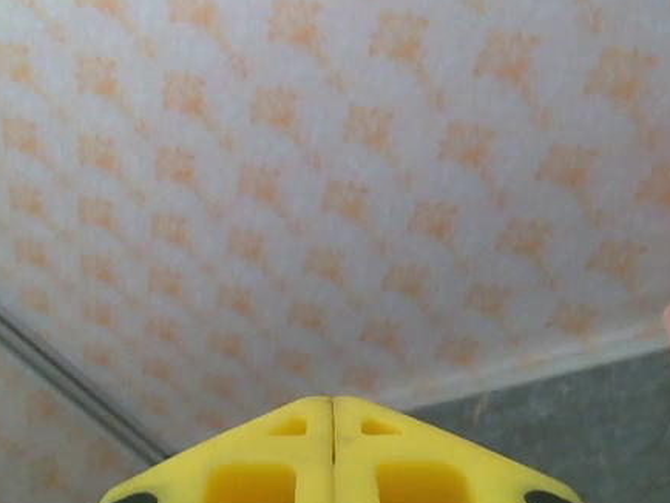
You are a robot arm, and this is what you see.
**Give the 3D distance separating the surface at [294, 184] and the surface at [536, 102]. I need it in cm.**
25.5

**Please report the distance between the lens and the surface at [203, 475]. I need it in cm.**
7.0

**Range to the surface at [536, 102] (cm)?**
52.1

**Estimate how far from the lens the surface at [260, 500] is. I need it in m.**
0.075

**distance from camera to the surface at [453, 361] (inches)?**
29.7

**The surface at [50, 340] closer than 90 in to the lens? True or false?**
True.

